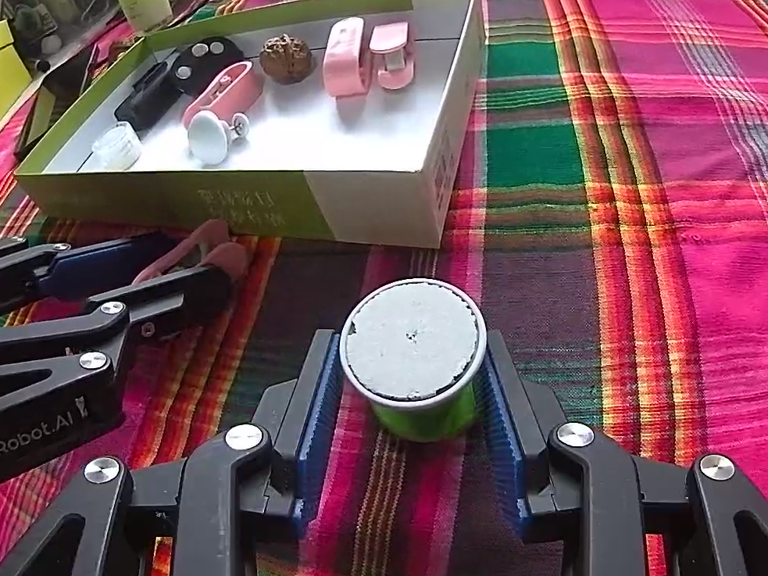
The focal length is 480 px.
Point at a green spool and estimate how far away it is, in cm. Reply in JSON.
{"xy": [419, 365], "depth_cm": 10.3}
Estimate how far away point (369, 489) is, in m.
0.113
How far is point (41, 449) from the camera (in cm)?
7.4
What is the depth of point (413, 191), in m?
0.142
